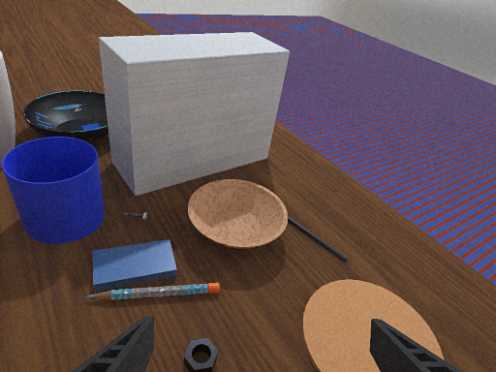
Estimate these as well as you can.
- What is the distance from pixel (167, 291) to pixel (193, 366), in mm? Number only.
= 61
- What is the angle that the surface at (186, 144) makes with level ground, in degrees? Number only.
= 90
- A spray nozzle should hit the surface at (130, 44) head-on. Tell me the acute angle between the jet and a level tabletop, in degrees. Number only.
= 90
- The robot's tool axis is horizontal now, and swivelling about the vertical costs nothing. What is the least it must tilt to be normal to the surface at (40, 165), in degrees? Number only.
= 1
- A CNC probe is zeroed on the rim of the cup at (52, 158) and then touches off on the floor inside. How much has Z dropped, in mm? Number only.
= 58
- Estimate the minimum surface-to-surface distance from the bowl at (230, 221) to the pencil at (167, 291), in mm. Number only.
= 29
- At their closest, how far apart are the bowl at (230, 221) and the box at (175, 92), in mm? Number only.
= 41
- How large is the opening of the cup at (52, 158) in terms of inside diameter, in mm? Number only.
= 65
